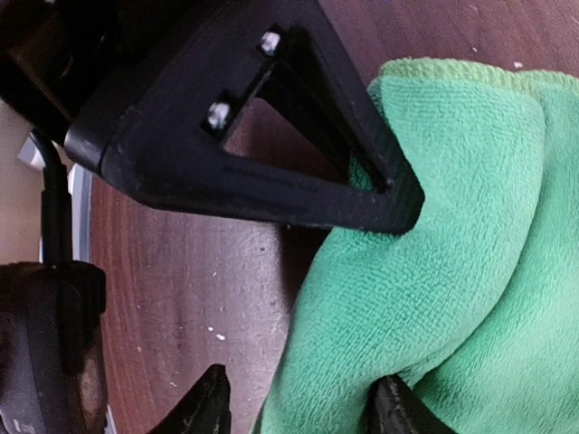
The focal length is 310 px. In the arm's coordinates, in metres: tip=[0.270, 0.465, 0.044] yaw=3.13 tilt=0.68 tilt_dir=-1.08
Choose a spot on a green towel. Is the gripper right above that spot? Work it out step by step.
Green towel: at (461, 305)
Spot straight below the gripper: (298, 379)
Offset right in the picture ≈ 0.050 m
Offset up in the picture ≈ 0.026 m
Picture right, in the arm's axes = (cos(yaw), sin(yaw)) = (cos(3.13), sin(3.13)) = (-1.000, 0.012)
Picture up, in the arm's axes = (-sin(yaw), cos(yaw)) = (-0.012, -1.000)
Move = offset right × picture right + offset up × picture up = 0.050 × (-1.000, 0.012) + 0.026 × (-0.012, -1.000) = (-0.050, -0.025) m
New position = tip + move = (0.270, 0.465) + (-0.050, -0.025) = (0.220, 0.440) m
Length of the move = √((-0.050)² + (-0.025)²) = 0.056 m
Lined up (within 0.02 m)? 0.056 ≥ 0.02, so no
